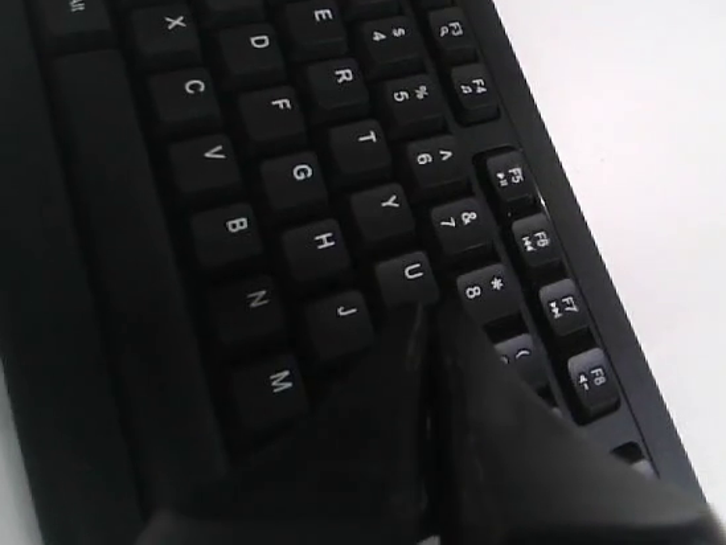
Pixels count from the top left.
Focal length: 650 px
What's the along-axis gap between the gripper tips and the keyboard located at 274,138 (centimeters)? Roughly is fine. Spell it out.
six centimetres
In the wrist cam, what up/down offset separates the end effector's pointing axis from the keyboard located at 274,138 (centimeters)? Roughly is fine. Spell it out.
up: three centimetres
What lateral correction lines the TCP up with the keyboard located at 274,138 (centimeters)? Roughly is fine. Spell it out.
left: four centimetres
